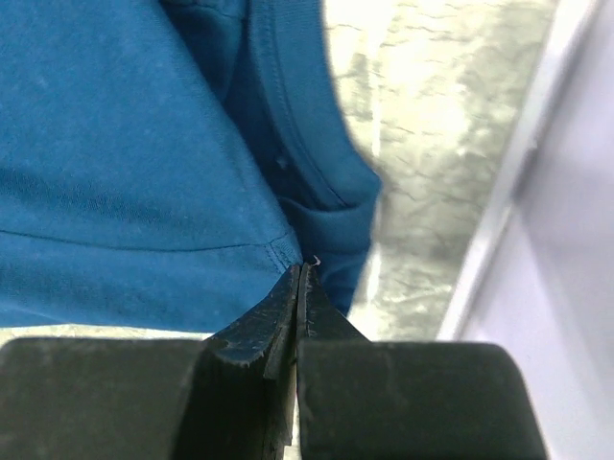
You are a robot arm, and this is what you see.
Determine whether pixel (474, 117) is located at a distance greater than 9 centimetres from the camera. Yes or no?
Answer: Yes.
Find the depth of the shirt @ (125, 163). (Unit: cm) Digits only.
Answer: 15.3
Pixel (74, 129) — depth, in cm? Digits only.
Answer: 14.9
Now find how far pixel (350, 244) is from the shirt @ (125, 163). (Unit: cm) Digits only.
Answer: 10.0
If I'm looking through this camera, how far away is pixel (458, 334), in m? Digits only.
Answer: 0.198
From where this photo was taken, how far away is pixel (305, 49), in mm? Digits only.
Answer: 136
